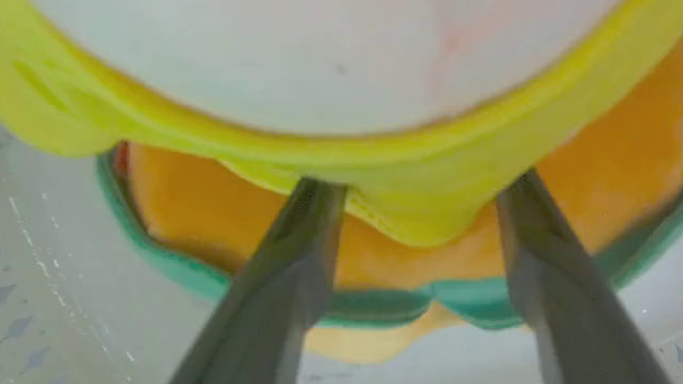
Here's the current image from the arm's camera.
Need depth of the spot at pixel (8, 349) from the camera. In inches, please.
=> 7.5 in
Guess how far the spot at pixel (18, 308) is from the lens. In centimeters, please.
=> 19.7 cm
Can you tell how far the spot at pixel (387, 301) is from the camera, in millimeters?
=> 116 mm
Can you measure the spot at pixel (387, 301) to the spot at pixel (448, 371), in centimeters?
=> 10.9 cm
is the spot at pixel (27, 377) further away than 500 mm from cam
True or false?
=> false
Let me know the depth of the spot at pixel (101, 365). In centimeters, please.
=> 21.5 cm
